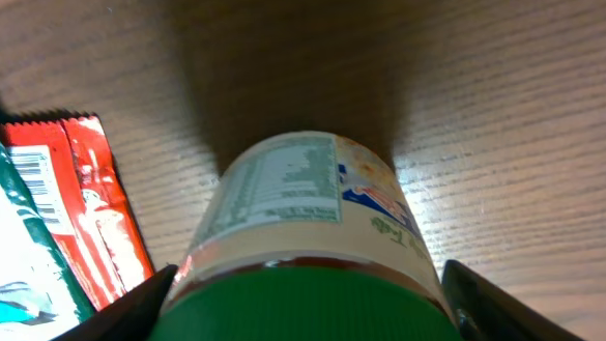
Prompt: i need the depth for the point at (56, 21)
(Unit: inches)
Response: 3.8 inches.

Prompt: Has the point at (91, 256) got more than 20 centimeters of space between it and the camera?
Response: No.

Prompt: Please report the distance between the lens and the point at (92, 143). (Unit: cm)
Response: 11.5 centimeters.

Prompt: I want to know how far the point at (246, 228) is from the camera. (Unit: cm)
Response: 7.3 centimeters.

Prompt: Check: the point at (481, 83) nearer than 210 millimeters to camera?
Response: Yes.

